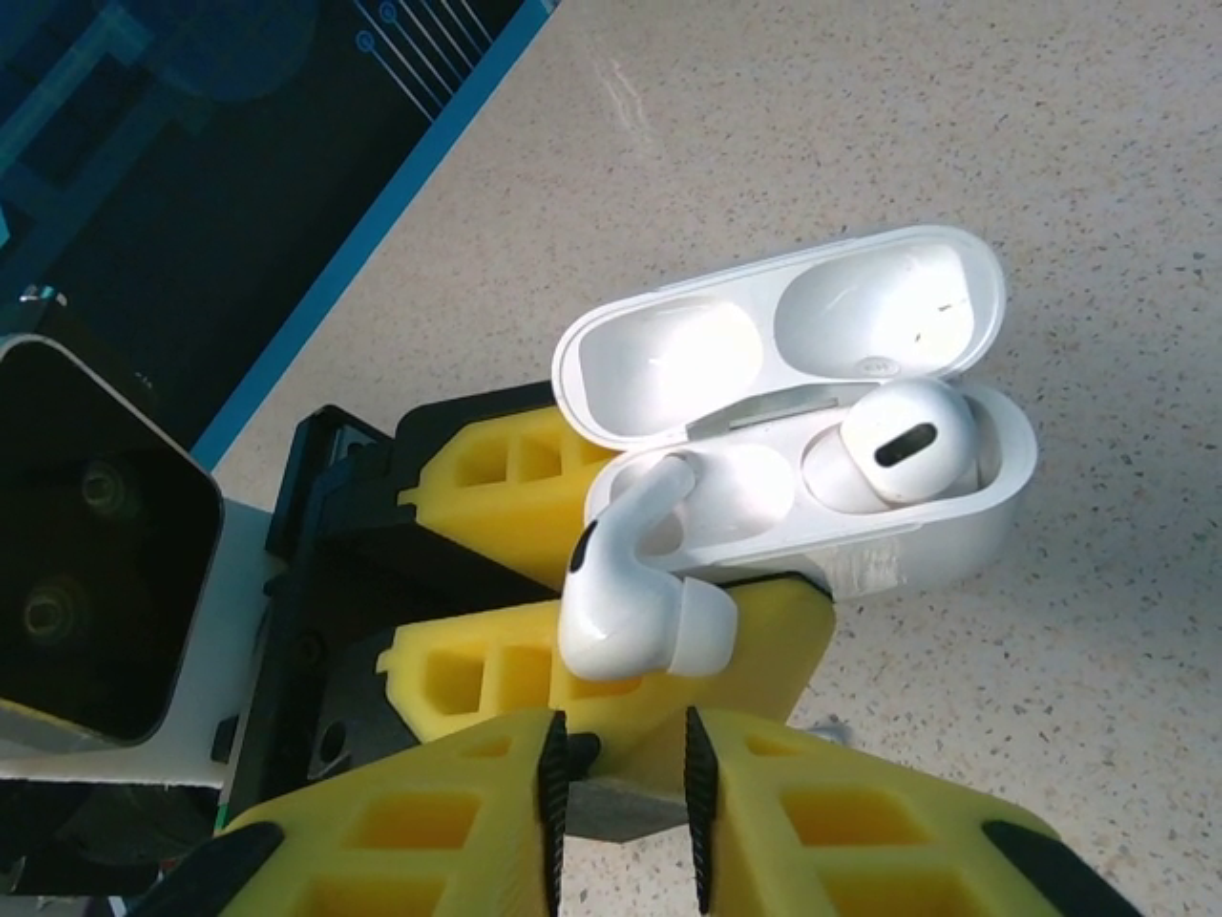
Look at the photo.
**Question:** What's the depth to the white charging case?
**Answer:** 112 mm

**Question:** Tell me the width of the earbud at (905, 440) in the real world.
**Answer:** 16 mm

**Question:** How wide does the white charging case measure?
**Answer:** 58 mm

**Question:** Calculate the distance from the earbud at (905, 440) to the white charging case at (728, 367).
**Answer:** 28 mm

**Question:** Please estimate the real-world length of the earbud at (905, 440), taking its longest visible dimension.
**Answer:** 22 mm

**Question:** Estimate the distance from the camera to the earbud at (905, 440).
**Answer:** 96 mm

